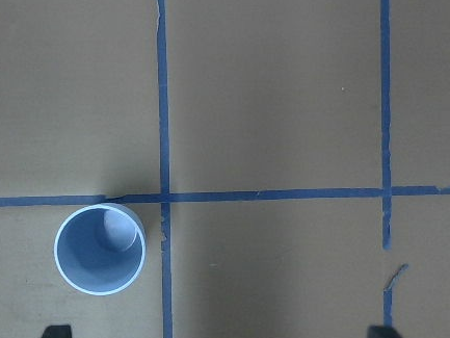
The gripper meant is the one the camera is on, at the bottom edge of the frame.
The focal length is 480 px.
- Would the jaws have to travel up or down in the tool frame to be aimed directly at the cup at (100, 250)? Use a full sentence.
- For pointing at the cup at (100, 250), the required vertical shift in the gripper's frame is down.
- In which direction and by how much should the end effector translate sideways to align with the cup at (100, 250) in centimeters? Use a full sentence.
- Measured sideways from the fingers, the position of the cup at (100, 250) is 9.9 centimetres to the left.
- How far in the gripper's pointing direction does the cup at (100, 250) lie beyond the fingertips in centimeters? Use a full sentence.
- Only counting the approach direction, the cup at (100, 250) is forward of the fingertip plane by 35.0 centimetres.
